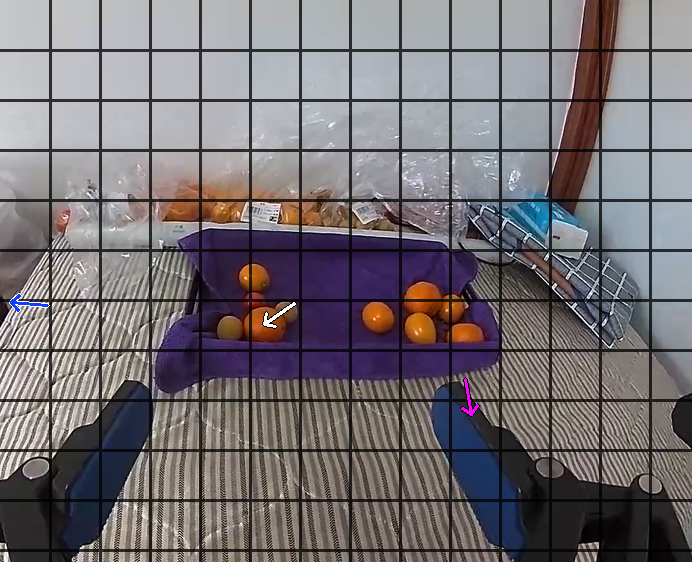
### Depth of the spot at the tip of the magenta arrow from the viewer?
approximately 9.8cm

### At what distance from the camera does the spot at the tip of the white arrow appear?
approximately 37.6cm

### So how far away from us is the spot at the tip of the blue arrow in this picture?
approximately 47.1cm

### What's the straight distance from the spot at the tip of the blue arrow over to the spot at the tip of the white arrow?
approximately 46.6cm

